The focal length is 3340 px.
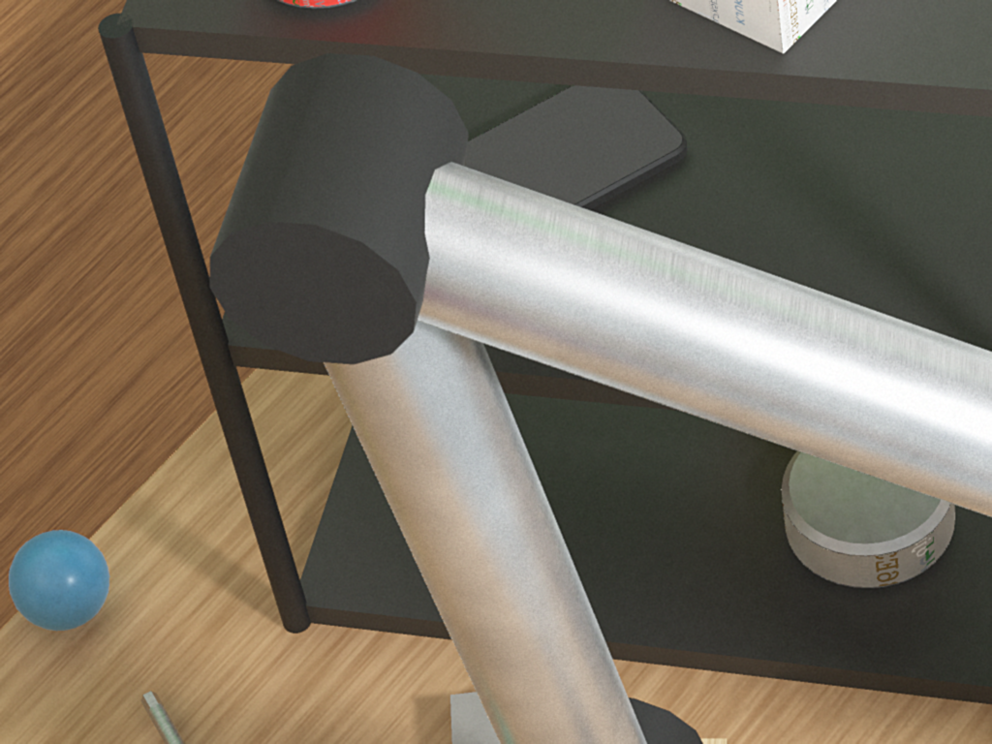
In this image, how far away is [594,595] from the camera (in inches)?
66.13

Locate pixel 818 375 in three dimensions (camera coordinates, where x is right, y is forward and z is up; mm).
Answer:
(111, 1157, -1)

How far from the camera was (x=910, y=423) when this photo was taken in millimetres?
1164

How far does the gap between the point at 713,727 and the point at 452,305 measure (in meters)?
0.546

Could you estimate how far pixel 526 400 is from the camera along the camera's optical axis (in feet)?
5.801

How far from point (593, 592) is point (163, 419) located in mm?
645

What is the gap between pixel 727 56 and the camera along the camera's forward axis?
1.333 m

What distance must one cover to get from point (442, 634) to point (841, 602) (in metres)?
0.202

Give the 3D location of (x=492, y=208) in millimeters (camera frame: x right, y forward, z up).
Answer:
(-1, 1141, 56)

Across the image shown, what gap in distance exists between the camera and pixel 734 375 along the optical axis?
1154 millimetres

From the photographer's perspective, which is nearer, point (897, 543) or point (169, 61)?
point (897, 543)

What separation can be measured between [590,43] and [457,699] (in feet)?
1.357

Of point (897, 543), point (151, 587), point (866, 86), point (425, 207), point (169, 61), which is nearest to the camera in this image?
point (425, 207)

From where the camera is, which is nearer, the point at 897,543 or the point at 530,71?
the point at 530,71

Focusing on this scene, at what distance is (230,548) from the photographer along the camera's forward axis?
1.750 meters

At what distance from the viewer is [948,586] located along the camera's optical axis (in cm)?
165.4

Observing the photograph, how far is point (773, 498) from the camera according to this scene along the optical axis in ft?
5.591
